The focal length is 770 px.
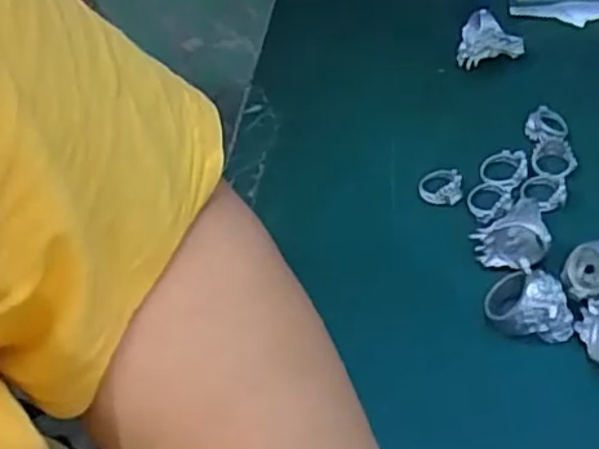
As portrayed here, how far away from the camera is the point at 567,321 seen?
309 millimetres

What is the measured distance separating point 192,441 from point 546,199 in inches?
8.18

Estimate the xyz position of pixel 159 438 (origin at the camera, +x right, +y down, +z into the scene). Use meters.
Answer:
(-0.043, 0.066, 0.252)

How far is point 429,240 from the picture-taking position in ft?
1.18

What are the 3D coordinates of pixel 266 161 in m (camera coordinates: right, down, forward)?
(-0.017, -0.034, 0.415)

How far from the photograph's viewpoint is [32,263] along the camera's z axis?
0.668ft

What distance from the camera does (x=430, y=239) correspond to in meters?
0.36

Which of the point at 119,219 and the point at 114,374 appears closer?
the point at 119,219

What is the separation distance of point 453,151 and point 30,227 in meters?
0.24

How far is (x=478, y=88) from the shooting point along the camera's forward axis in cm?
41.9

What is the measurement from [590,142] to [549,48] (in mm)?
87

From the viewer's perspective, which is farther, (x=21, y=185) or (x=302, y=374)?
(x=302, y=374)

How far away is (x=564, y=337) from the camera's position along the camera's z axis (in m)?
0.31

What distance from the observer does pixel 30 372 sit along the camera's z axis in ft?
0.80

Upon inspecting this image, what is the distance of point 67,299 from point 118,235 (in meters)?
0.03

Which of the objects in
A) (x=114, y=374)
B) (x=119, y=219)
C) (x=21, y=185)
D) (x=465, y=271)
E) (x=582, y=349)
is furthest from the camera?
(x=465, y=271)

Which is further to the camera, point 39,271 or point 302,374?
point 302,374

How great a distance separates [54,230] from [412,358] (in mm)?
175

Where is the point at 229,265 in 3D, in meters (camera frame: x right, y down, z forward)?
(-0.024, 0.014, 0.273)

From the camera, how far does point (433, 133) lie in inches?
15.64

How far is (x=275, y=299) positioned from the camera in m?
0.27

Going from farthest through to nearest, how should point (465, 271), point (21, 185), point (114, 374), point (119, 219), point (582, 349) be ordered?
point (465, 271) → point (582, 349) → point (114, 374) → point (119, 219) → point (21, 185)

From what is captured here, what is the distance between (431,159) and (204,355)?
7.29 inches
